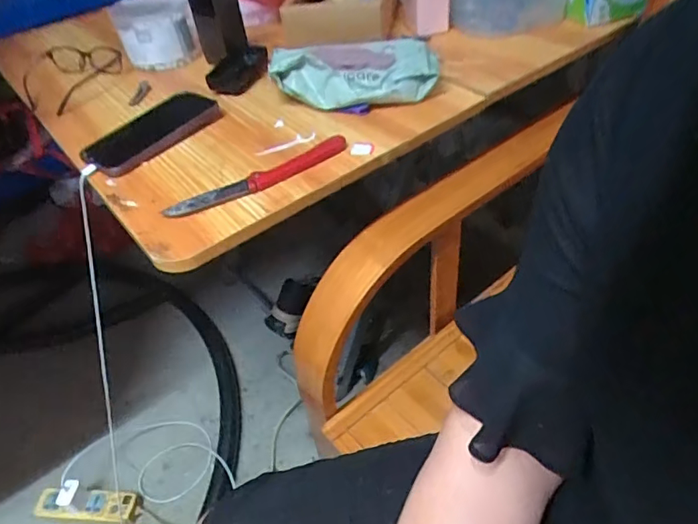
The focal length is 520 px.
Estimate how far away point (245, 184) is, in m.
0.526
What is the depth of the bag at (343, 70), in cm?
62.7
